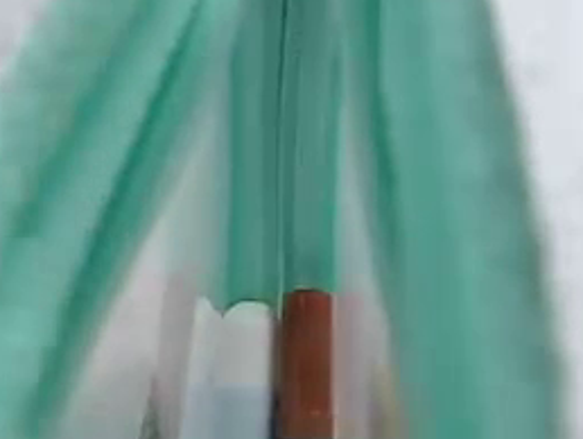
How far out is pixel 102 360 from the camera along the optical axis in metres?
0.316

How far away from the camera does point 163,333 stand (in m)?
0.324

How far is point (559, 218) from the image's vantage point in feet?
1.194

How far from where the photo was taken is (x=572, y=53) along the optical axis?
0.436 metres

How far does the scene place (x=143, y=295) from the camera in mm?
330

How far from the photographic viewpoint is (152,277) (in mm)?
334

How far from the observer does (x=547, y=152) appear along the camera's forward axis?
389 millimetres

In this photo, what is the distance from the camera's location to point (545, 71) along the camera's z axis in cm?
42.6
